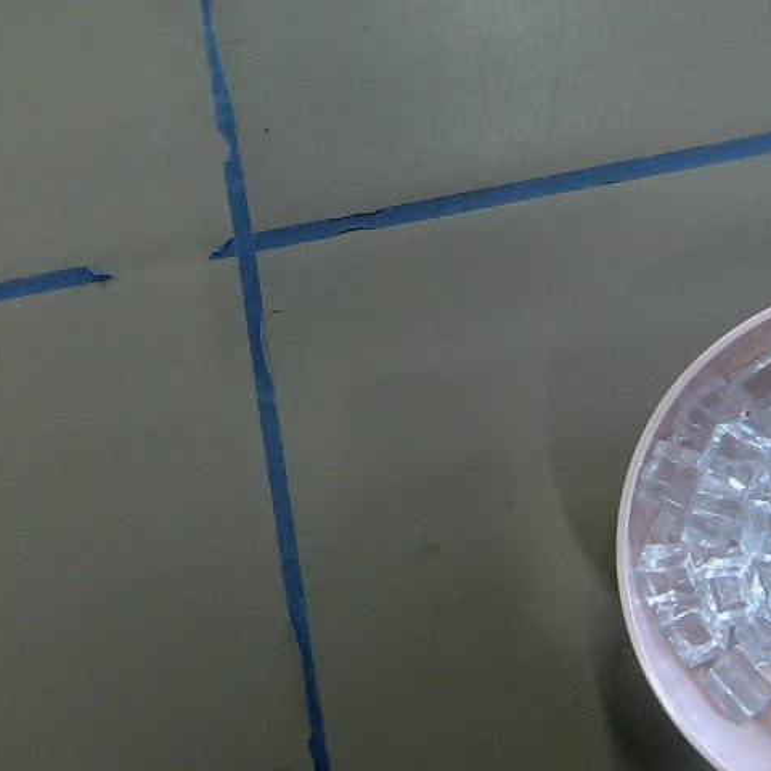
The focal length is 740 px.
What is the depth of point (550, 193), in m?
0.377
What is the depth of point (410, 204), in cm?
38.2
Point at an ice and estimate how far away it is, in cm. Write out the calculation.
Location: (744, 686)
Edges: (719, 658), (767, 706)
Size in the image = √((767 − 719)² + (706 − 658)²) = 68 px
Actual size ≈ 2.8 cm
Depth = focal length × actual size ÷ size in the image = 740 × 2.8 ÷ 68 = 30.5 cm
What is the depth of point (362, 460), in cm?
37.9
